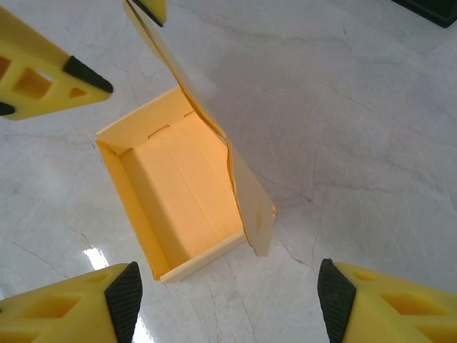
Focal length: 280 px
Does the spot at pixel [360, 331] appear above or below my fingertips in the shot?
below
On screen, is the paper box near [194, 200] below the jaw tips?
no
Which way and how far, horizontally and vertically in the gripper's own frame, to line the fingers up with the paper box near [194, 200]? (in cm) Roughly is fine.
left: 3 centimetres, down: 7 centimetres
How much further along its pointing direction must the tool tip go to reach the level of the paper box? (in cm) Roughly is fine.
approximately 16 centimetres
